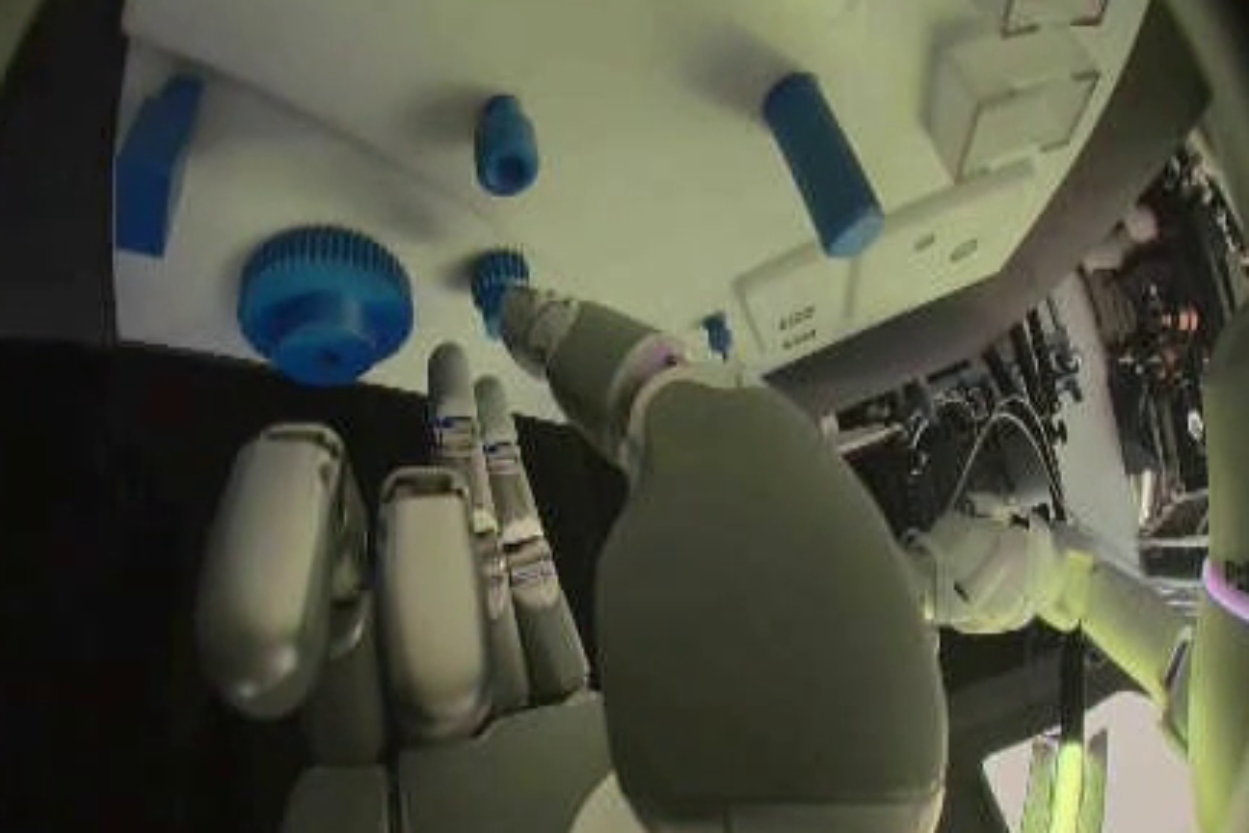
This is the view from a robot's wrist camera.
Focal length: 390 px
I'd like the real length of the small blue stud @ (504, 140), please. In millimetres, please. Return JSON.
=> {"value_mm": 18}
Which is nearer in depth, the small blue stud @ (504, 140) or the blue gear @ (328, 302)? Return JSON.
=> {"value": "small blue stud"}
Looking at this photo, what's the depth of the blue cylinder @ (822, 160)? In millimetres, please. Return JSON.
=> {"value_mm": 72}
